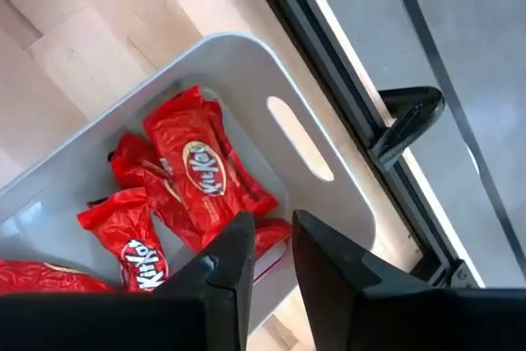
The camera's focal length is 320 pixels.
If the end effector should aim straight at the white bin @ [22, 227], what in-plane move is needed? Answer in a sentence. You point straight at the white bin after moving 0.136 meters to the left and 0.034 meters down.
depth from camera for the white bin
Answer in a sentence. Seen from the camera, the white bin lies at a depth of 0.174 meters.
